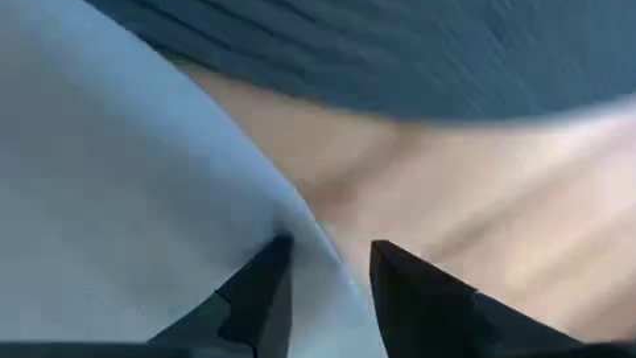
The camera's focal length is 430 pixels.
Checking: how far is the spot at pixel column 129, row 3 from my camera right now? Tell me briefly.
It's about 0.065m away.

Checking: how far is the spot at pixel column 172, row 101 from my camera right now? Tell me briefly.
It's about 0.076m away.

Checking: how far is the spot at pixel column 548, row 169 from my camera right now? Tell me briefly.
It's about 0.120m away.

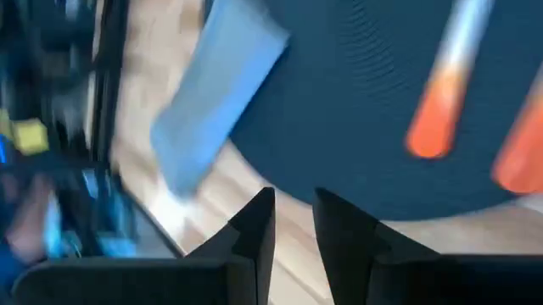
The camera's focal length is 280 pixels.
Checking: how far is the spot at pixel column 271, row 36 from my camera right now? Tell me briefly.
It's about 0.241m away.

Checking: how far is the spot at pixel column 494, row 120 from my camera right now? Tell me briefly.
It's about 0.151m away.

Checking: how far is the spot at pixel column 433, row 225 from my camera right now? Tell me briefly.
It's about 0.172m away.

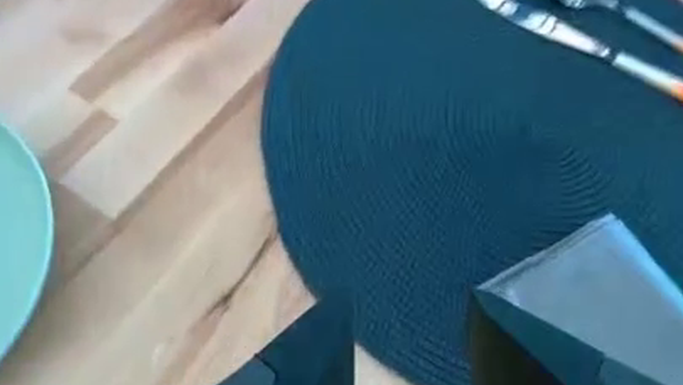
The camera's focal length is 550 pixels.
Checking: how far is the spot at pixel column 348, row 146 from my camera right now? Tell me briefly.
It's about 0.361m away.

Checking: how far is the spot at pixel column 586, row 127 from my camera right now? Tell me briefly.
It's about 0.387m away.

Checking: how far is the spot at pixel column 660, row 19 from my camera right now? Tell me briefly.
It's about 0.443m away.

